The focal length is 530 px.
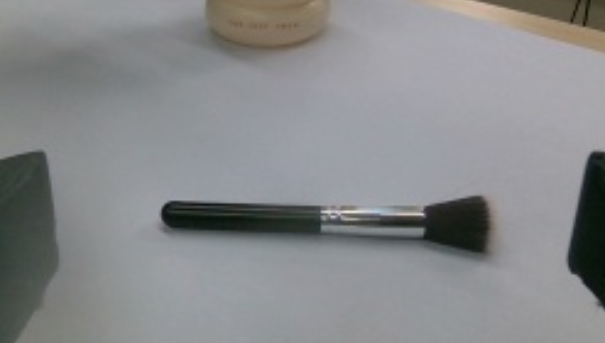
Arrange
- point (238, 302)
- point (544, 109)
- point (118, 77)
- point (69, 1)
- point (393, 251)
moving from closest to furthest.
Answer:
point (238, 302)
point (393, 251)
point (544, 109)
point (118, 77)
point (69, 1)

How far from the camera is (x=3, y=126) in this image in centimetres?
31.4

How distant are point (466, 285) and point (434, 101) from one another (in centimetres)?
15.2

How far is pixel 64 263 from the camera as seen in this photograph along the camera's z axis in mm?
228

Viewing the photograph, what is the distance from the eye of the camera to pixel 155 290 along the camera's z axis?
0.219 m

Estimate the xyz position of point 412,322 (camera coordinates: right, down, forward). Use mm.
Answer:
(42, 57, 211)

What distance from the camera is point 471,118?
0.331m

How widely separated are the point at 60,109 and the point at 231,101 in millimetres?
112

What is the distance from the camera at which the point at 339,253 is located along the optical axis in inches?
9.40

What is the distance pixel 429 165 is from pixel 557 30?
0.296 m

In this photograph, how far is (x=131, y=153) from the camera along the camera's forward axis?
0.296 meters

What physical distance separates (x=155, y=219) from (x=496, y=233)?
0.158 meters

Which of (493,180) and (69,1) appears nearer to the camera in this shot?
(493,180)

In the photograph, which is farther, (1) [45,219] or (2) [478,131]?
(2) [478,131]

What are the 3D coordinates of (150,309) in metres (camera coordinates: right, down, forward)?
(-0.060, 0.055, 0.211)

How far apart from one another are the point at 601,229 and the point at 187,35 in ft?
1.288

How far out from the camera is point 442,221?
24.0cm

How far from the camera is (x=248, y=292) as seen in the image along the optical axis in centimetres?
22.0

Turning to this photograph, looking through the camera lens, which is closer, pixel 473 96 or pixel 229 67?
pixel 473 96

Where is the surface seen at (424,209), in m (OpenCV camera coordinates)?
(0.055, 0.017, 0.246)

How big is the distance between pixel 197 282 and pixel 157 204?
2.20 inches

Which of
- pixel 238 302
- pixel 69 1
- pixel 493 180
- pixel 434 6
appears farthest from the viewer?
pixel 434 6

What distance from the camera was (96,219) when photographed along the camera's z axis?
251 mm
